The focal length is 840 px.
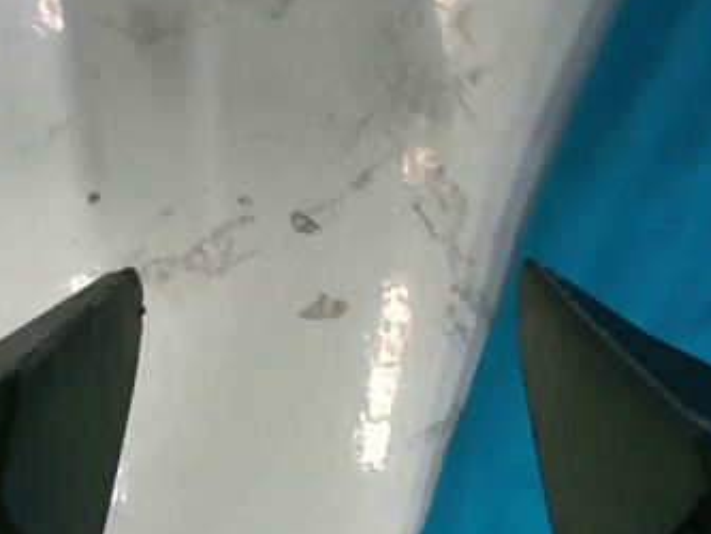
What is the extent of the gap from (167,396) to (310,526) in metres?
0.068

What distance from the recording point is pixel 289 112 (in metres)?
0.164

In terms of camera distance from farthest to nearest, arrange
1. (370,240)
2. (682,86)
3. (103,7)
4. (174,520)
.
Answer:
(174,520) > (370,240) > (682,86) > (103,7)

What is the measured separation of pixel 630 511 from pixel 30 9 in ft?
0.406

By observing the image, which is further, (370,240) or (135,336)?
(370,240)

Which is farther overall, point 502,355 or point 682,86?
point 502,355

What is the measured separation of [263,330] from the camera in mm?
199

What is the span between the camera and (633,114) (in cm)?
16.9

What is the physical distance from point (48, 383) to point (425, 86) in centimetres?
9.3

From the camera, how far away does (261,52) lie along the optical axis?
15.5cm

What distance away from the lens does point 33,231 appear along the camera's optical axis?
17.3 cm

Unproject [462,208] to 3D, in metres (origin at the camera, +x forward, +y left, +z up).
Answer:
(0.184, -0.023, 0.013)

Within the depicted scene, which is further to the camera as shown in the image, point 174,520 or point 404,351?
point 174,520

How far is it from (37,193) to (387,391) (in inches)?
3.93

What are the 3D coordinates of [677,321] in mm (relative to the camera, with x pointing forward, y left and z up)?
(207, -78, -13)

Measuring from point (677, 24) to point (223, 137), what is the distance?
9.1 centimetres

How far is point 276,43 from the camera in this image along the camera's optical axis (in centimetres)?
15.4

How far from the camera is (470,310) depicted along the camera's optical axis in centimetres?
20.4

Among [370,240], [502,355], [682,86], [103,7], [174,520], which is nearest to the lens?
[103,7]

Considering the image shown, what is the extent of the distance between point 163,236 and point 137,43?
4.4cm

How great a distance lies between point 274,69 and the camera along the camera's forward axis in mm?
157

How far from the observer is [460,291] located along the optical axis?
0.199 meters

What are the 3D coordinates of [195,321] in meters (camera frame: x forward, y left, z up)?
(0.195, 0.037, -0.012)
